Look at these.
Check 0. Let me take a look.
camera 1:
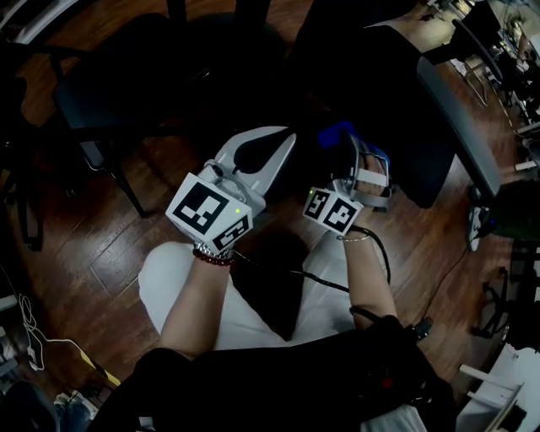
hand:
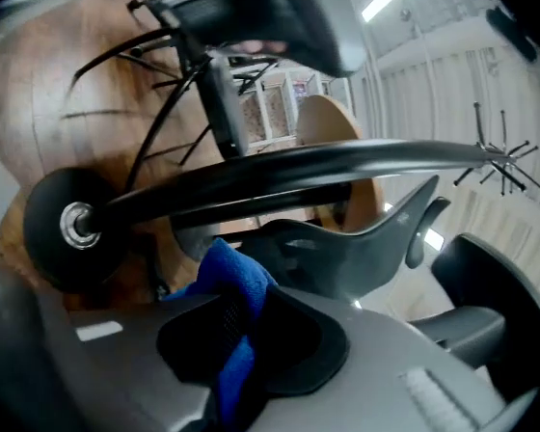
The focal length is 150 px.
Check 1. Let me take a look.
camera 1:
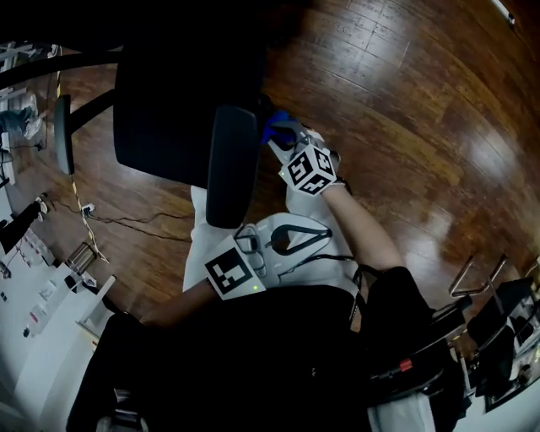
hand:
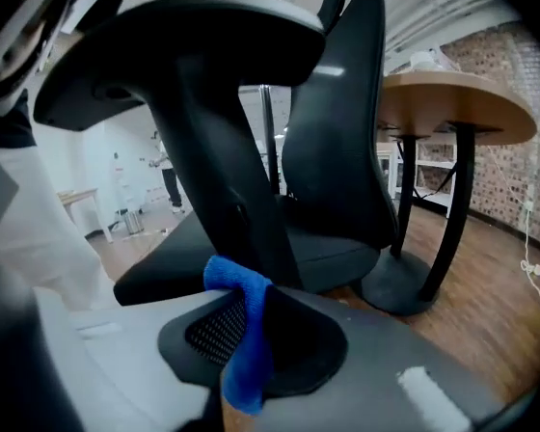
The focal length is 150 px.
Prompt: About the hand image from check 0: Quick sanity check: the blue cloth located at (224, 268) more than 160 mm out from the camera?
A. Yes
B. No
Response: B

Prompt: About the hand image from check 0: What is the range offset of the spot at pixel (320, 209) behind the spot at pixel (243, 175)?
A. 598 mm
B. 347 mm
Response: A

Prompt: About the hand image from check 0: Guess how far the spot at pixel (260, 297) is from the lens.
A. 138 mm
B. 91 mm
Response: B

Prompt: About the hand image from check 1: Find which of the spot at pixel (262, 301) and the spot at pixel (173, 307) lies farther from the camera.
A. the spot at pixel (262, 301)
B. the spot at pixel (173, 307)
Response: A

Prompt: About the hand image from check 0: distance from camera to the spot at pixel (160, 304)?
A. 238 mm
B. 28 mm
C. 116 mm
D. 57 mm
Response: D

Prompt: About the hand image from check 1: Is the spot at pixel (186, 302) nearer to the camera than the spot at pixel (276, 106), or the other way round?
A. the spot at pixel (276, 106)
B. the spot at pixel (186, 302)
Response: B

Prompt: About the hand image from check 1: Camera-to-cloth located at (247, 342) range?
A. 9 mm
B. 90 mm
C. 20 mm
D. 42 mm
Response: B

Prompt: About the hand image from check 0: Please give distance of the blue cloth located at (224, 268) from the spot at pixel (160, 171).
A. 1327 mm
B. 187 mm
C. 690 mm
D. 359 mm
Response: C

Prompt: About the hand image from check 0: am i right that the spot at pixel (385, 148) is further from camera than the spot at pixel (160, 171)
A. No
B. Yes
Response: A

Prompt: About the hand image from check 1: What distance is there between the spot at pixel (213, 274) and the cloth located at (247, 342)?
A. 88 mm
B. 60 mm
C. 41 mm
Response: B

